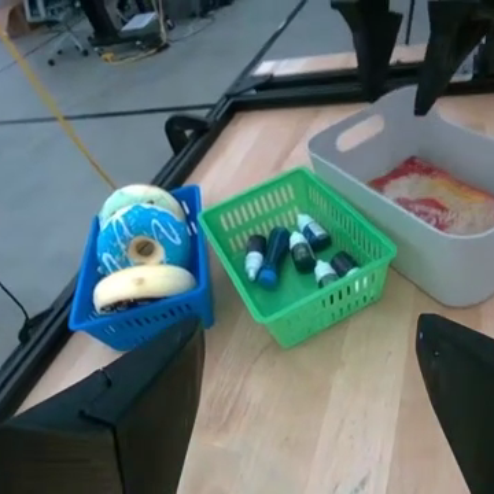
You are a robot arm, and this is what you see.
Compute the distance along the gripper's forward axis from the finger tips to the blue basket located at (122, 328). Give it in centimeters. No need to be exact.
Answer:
22 centimetres
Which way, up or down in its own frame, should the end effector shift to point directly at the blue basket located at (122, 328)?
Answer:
down
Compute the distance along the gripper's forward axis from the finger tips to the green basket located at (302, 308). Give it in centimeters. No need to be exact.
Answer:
18 centimetres
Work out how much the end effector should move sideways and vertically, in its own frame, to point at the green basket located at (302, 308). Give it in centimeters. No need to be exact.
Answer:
1 centimetre right / 9 centimetres down
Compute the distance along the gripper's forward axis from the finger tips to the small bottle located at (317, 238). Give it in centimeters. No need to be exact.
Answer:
28 centimetres
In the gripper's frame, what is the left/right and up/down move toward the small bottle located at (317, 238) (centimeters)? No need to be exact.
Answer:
3 centimetres right; 7 centimetres down
